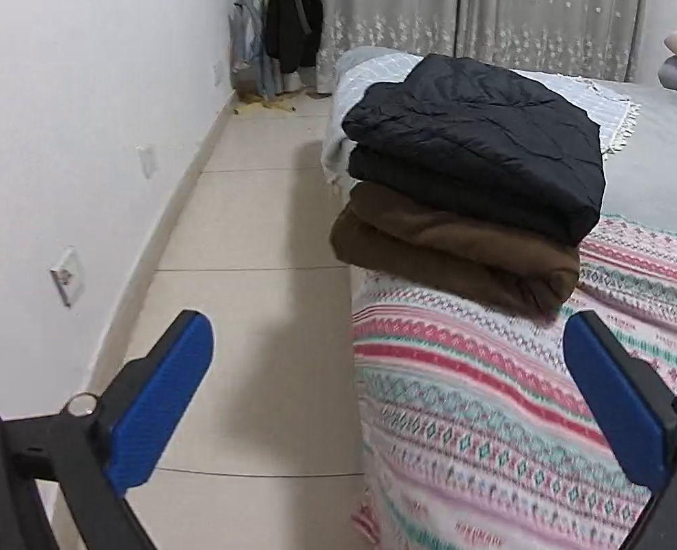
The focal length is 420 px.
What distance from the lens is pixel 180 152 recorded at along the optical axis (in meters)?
1.37

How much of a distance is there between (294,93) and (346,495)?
2.12 m

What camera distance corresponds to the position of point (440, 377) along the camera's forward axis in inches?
15.34

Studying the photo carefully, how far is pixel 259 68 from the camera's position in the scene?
198.1 centimetres

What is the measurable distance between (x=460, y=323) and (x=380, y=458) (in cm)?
16.7

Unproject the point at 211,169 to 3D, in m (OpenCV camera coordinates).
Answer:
(-0.523, -0.408, 1.607)

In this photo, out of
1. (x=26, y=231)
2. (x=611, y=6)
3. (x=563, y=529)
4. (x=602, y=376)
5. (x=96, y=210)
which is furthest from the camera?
(x=611, y=6)

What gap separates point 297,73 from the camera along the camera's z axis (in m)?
2.13

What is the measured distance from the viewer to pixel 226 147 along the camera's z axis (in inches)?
69.17

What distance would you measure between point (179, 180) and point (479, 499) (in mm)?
1368

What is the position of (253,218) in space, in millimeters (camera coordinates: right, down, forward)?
(-283, -181, 1356)

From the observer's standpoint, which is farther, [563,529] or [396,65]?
[396,65]

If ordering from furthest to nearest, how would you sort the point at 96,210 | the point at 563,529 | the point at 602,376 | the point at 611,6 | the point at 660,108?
1. the point at 611,6
2. the point at 660,108
3. the point at 96,210
4. the point at 563,529
5. the point at 602,376

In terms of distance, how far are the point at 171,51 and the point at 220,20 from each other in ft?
2.25

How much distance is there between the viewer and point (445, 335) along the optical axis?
427 mm

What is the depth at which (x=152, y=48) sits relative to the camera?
101.8 cm

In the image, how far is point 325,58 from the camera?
82.50 inches

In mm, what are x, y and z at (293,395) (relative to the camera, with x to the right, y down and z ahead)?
(-99, 259, 870)

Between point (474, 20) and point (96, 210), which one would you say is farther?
point (474, 20)

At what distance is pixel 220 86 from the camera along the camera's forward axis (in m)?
1.83

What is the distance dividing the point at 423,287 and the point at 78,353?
69.2cm

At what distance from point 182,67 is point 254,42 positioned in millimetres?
755
